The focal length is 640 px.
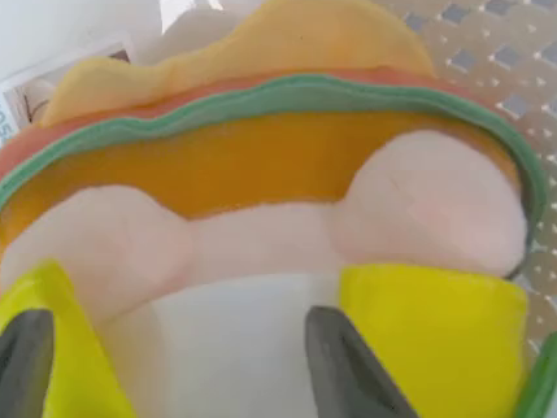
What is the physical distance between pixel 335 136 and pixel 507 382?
2.30 inches

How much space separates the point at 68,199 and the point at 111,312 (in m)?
0.028

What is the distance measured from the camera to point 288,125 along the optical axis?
0.455ft

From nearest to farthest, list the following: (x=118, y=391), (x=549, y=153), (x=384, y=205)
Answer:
(x=118, y=391), (x=384, y=205), (x=549, y=153)

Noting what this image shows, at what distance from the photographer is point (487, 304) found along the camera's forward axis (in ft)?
0.395

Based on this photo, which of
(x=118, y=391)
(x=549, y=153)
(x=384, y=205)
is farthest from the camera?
(x=549, y=153)

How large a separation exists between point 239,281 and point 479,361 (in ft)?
0.147

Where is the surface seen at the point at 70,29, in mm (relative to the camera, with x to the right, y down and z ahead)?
(-67, -57, 204)

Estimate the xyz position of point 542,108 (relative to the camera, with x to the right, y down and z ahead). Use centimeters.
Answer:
(6.6, -2.5, 17.5)

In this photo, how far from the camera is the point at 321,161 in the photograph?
13.5 cm

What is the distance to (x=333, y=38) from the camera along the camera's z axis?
15.9 cm

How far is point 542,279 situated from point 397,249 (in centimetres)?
8.2

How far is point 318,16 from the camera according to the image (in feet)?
0.532

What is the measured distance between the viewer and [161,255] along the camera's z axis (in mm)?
119

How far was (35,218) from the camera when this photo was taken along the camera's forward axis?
12.8 cm

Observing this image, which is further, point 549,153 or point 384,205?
point 549,153

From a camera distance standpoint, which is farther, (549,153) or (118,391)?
(549,153)

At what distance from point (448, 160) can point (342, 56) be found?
3.9 centimetres

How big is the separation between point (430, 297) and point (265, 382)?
0.034m

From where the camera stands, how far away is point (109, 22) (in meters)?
0.206

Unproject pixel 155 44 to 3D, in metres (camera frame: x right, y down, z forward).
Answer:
(-0.041, -0.053, 0.209)

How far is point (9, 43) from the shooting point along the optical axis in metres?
0.201
